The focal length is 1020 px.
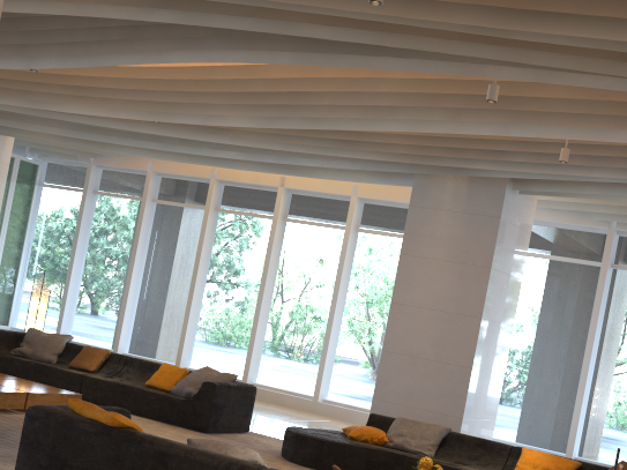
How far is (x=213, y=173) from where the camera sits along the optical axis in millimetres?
17686

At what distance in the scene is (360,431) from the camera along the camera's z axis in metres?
10.6

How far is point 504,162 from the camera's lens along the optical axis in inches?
448

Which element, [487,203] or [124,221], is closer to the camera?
[487,203]

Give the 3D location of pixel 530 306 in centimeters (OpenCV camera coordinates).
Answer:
(318, 104, 1482)

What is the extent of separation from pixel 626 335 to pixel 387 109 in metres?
5.88

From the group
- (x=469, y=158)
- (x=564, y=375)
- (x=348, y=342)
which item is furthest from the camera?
(x=348, y=342)

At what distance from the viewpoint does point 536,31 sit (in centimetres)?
638

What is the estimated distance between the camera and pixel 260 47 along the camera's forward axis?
8605mm

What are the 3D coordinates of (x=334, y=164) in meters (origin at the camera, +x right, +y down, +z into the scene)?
(0.28, -0.93, 13.71)

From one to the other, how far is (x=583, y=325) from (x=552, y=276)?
2.79 ft

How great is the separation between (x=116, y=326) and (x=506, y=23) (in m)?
13.3

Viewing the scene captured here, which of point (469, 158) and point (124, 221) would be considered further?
point (124, 221)

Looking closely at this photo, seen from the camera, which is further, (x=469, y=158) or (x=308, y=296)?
(x=308, y=296)

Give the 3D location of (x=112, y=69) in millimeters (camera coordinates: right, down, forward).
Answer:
(-2345, -1920, 12345)

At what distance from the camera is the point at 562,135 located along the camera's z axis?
920 cm

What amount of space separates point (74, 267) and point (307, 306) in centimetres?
487

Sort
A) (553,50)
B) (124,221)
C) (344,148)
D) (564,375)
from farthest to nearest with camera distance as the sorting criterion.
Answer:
1. (124,221)
2. (564,375)
3. (344,148)
4. (553,50)

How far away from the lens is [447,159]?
1183cm

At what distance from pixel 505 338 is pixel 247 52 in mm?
6096

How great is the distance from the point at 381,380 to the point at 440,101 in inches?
175

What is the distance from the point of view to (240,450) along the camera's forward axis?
6.40m

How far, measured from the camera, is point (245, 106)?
38.4ft
